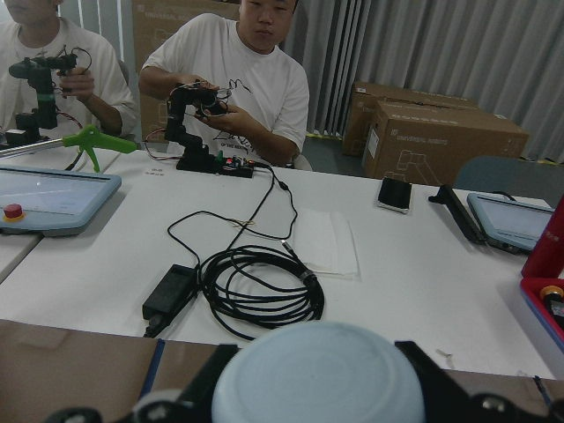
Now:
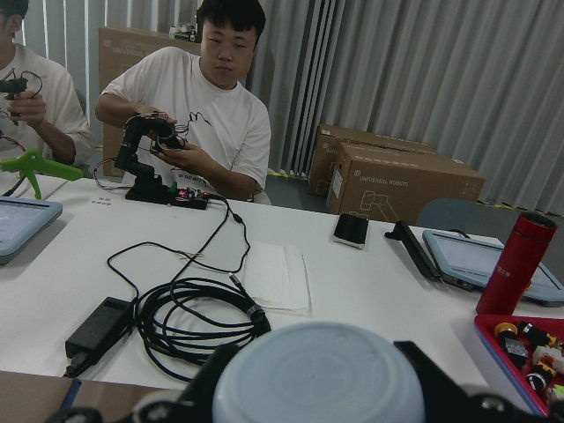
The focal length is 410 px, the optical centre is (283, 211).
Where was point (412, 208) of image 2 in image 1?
[451, 166]
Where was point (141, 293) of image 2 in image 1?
[202, 259]
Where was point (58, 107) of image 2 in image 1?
[103, 80]
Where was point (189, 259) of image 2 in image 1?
[241, 227]
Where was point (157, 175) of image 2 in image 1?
[204, 145]
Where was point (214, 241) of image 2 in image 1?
[263, 209]
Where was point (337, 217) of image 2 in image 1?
[380, 182]
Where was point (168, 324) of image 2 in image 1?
[230, 289]
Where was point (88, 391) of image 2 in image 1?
[172, 350]
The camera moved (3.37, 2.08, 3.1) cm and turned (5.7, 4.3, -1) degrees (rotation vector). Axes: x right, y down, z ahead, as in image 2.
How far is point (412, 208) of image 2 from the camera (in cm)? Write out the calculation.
Same point in image 1: (451, 166)
Lens distortion: small
With the camera's turn undone = (451, 166) rotated by (-5.7, -4.3, 1) degrees = (416, 210)
Shift in x = 416 - 412 = 4 px, too small to triangulate
Depth ≈ 274.0 cm
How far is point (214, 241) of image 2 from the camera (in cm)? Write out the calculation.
Same point in image 1: (263, 209)
Lens distortion: small
With the camera's turn undone = (263, 209) rotated by (-5.7, -4.3, 1) degrees = (231, 249)
Shift in x = 231 - 214 = 17 px
Pixels from centre = 231 - 283 = -52 px
Depth = (focal length * move right - pixels from centre * move ahead) / shift = (410 * 3.37 - (-52) * 3.1) / 17 = (1381.7 - (-161.2)) / 17 = 1542.9 / 17 = 90.8 cm
